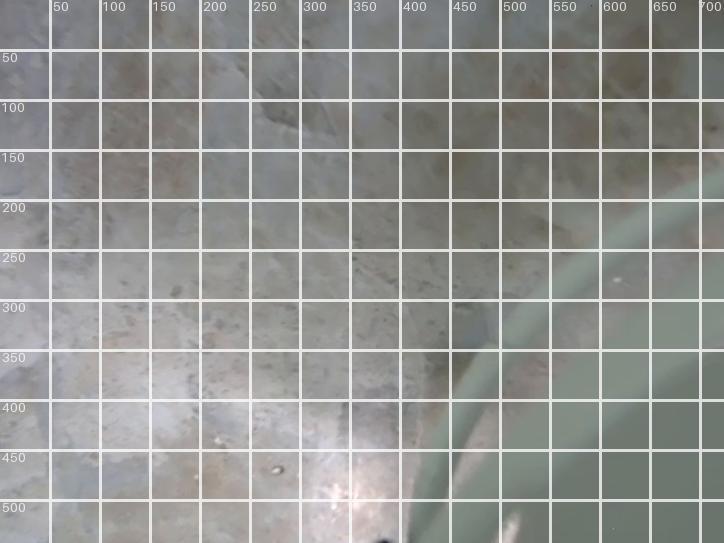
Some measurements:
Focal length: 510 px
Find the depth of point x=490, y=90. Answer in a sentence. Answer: Along the camera's viewing axis, point x=490, y=90 is 9.4 centimetres out.
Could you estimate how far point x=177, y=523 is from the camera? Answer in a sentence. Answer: In camera coordinates, point x=177, y=523 has a depth of 13.4 centimetres.
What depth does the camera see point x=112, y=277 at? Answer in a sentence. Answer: The distance between the lens and point x=112, y=277 is 12.4 centimetres.
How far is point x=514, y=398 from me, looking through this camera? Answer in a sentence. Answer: From the viewpoint of this photo, point x=514, y=398 is 10.6 centimetres away.
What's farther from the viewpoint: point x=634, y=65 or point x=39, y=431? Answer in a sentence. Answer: Comparing how far point x=634, y=65 and point x=39, y=431 are from the camera, the farther is point x=39, y=431.
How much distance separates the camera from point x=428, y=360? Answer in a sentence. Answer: Along the camera's viewing axis, point x=428, y=360 is 10.9 centimetres out.
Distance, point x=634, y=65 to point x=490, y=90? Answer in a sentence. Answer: Between point x=634, y=65 and point x=490, y=90, the distance is 2.7 centimetres.
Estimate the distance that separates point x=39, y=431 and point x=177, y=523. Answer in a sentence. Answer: Taking depth into account, point x=39, y=431 and point x=177, y=523 are 3.9 centimetres apart.
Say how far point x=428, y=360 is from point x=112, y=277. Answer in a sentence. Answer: From point x=428, y=360 to point x=112, y=277 it is 7.2 centimetres.
